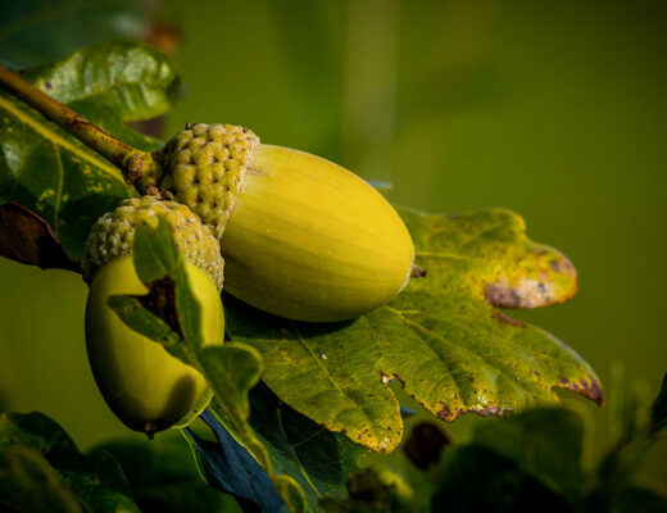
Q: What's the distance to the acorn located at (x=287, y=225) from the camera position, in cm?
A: 10.9cm
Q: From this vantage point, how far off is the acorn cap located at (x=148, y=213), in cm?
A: 10.7cm
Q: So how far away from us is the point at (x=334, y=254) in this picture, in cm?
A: 10.9cm
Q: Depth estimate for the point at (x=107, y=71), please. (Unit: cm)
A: 13.8cm
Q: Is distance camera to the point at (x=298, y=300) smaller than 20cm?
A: Yes
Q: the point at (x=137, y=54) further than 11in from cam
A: No
